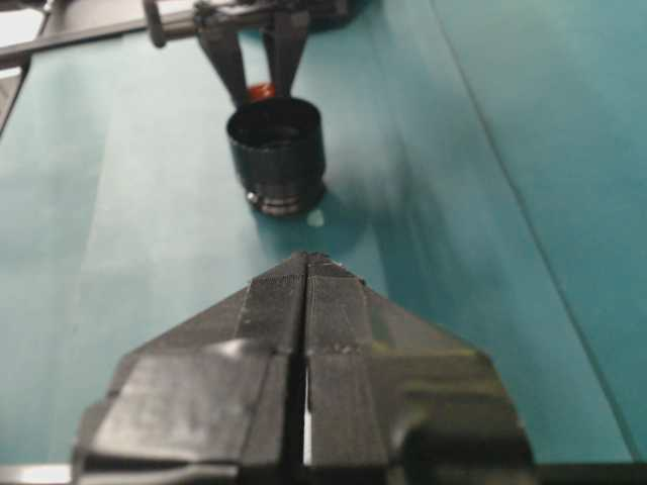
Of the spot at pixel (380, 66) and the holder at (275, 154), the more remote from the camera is the spot at pixel (380, 66).
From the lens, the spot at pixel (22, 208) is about 544mm away.
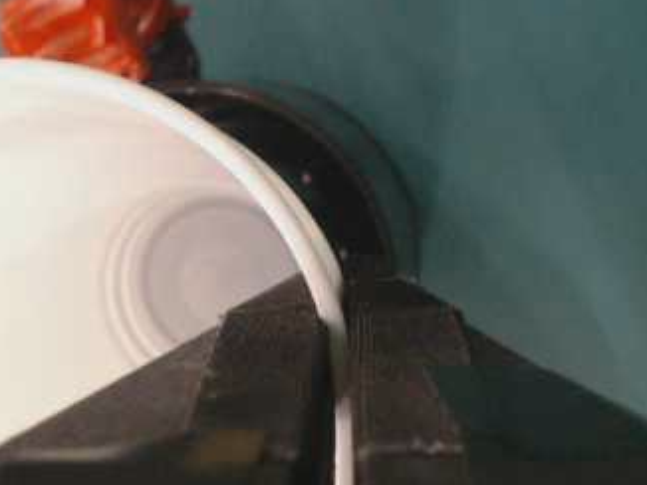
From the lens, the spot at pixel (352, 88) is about 270mm away.
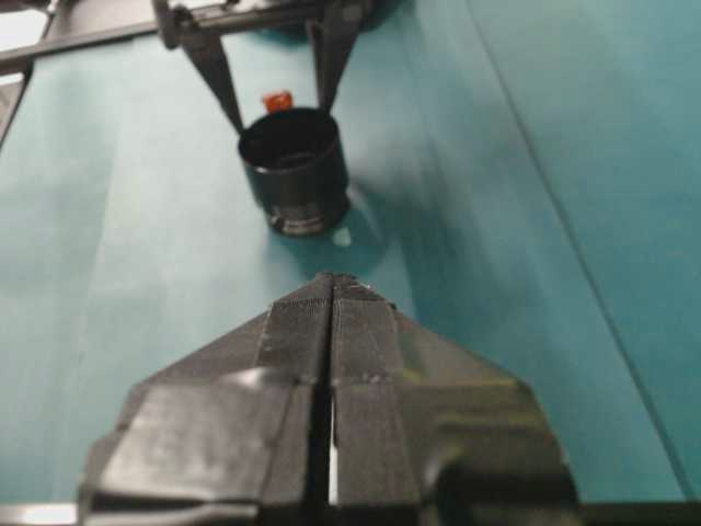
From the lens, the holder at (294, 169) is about 440mm away.
